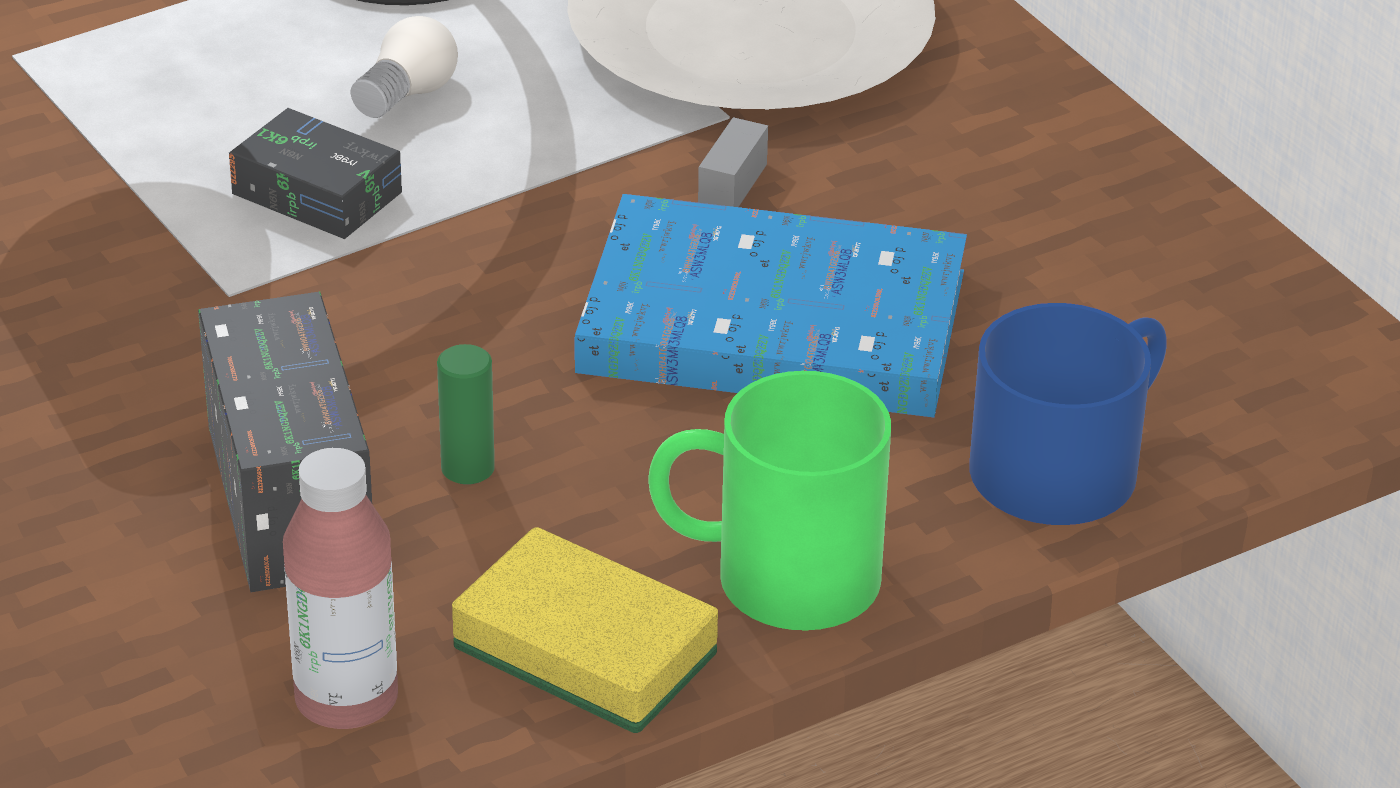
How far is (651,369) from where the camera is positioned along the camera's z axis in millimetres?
1851

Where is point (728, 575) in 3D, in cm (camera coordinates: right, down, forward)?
(1.4, 8.9, 171.5)

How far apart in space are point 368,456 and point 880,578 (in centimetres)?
26.0

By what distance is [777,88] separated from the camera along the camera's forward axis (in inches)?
81.11

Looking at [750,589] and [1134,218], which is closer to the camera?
[750,589]

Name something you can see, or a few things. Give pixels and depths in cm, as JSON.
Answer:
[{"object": "mug", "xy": [792, 518], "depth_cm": 166.2}]

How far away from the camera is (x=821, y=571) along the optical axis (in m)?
1.683

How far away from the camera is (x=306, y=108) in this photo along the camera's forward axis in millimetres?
2051

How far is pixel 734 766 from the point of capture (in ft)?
8.180

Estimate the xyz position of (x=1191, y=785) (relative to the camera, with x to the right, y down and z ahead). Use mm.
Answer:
(350, 279, 2486)

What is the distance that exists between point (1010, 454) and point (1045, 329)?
80mm

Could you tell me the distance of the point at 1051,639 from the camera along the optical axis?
260.4cm

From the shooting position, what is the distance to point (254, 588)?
1719mm

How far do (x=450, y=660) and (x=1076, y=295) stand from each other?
444 millimetres

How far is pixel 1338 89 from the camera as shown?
219.1cm

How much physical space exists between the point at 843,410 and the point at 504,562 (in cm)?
18.2

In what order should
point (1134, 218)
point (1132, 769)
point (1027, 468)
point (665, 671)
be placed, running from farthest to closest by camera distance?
point (1132, 769)
point (1134, 218)
point (1027, 468)
point (665, 671)

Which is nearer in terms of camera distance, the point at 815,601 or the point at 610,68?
the point at 815,601
